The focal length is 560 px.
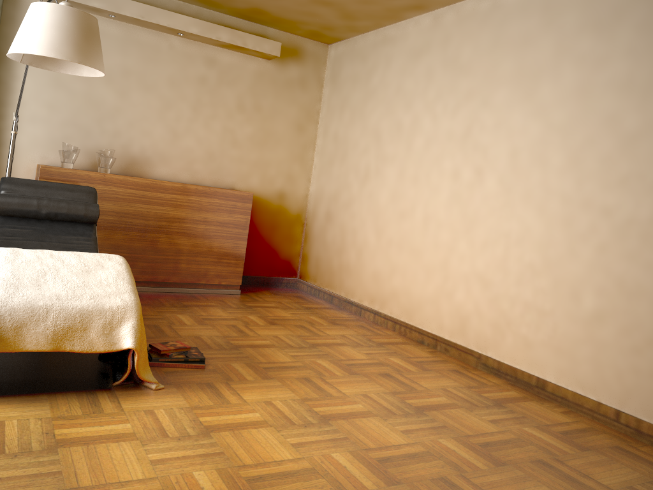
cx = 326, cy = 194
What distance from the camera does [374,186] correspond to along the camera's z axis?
15.6 feet

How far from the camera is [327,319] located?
4.36 meters

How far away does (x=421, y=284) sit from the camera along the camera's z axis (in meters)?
4.09

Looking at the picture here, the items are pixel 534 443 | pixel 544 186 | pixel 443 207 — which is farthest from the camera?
pixel 443 207

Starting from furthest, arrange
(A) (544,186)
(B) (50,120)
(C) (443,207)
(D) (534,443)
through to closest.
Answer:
(B) (50,120)
(C) (443,207)
(A) (544,186)
(D) (534,443)

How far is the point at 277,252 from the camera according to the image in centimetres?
555

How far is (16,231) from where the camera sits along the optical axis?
3.31 meters

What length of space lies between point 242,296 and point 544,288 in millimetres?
2596

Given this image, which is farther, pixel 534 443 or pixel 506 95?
pixel 506 95

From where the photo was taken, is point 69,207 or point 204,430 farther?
point 69,207

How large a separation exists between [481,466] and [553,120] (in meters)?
1.99

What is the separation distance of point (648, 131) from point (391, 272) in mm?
2147

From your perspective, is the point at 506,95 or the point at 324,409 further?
the point at 506,95

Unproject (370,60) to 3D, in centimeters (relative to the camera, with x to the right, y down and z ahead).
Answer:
(39, -119, 501)

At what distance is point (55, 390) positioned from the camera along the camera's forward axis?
91.3 inches

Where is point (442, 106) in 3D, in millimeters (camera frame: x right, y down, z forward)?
(847, -640, 4124)

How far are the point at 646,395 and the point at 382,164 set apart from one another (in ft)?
8.41

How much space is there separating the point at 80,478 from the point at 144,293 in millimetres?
2845

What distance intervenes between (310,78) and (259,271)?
197 cm

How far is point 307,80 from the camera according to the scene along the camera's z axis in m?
5.60

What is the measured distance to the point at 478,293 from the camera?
11.8ft

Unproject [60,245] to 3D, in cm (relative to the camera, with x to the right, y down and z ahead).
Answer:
(-158, 31, 336)

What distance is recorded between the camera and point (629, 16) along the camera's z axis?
2.95 m
